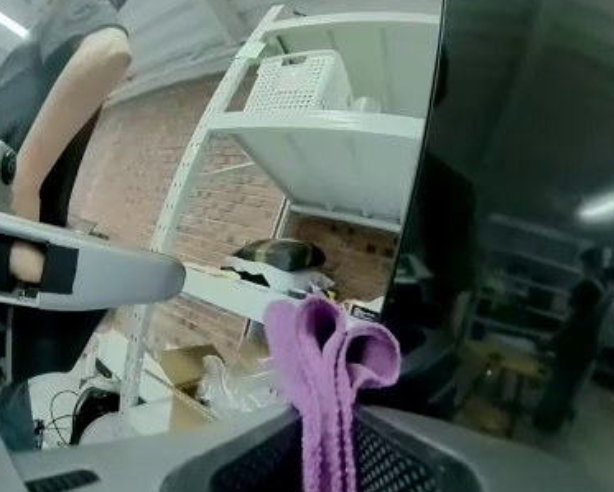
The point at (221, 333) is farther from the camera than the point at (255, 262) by 41.7 cm.
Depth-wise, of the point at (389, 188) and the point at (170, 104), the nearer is the point at (389, 188).
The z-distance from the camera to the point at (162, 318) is 141.4 cm.
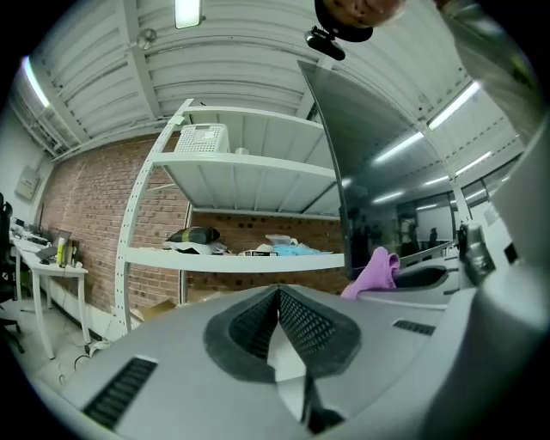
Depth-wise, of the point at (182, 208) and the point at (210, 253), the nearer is the point at (210, 253).
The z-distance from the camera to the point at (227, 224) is 104.3 cm.
